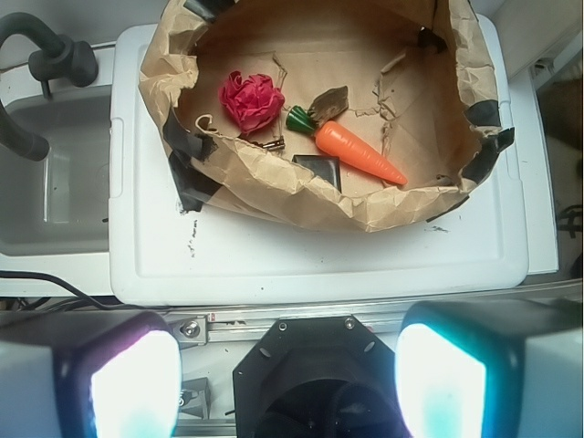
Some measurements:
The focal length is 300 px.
**At which pixel can you see the white lid, and how far away, in centimetres?**
(319, 247), 29 centimeters

**distance from camera to the spot at (139, 141)? Roughly is fine.**
30 centimeters

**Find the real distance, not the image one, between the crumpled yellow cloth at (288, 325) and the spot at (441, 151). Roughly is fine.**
I can't spot any crumpled yellow cloth.

**Checking: how far is the spot at (346, 234) from my camera right now? Roughly is fine.**
29 centimeters

